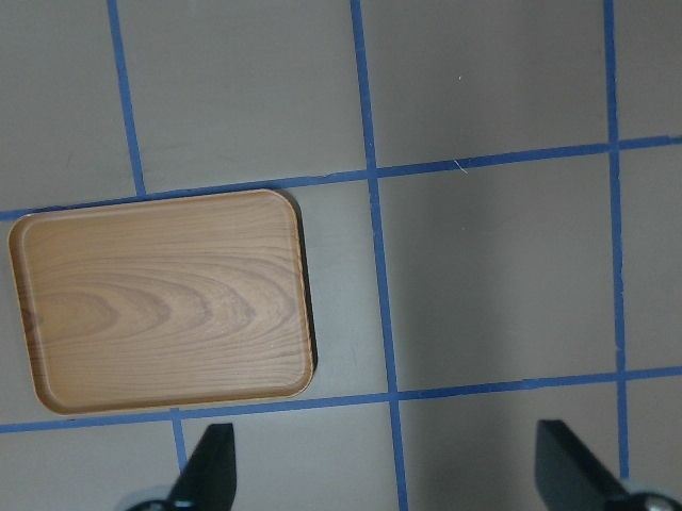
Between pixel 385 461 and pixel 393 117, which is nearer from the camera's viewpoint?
pixel 393 117

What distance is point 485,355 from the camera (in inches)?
20.71

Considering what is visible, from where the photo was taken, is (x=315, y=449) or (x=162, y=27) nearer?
(x=162, y=27)

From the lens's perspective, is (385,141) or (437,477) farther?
(437,477)

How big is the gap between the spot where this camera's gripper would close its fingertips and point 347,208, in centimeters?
36.9

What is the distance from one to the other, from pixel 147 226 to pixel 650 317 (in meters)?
0.536

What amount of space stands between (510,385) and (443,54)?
0.350 metres

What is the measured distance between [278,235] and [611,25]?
1.276 ft

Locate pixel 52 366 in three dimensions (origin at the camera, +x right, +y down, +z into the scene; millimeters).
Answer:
(-322, 121, 546)

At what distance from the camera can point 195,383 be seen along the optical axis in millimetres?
542

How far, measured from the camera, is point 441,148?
50.2cm

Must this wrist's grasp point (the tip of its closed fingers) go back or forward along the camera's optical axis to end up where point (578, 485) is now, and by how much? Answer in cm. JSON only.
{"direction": "back", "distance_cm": 4.0}

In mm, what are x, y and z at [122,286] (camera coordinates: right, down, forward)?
(-239, 32, 532)

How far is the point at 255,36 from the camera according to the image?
0.495 meters

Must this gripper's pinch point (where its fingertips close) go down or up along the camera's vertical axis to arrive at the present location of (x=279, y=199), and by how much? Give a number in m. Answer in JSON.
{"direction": "up", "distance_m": 0.117}

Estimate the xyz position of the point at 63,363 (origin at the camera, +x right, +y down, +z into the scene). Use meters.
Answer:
(-0.310, 0.117, 0.545)

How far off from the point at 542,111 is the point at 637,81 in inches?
3.77

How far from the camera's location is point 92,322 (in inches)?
21.18

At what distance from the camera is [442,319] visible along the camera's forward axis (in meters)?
0.523

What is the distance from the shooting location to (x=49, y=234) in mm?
527

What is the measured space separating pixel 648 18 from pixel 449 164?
0.772 ft

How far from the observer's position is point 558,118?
19.41 inches

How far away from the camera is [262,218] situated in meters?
0.516

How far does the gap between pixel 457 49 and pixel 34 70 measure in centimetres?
43.2

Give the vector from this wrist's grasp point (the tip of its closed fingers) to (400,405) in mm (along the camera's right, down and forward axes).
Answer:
(49, 103, 377)
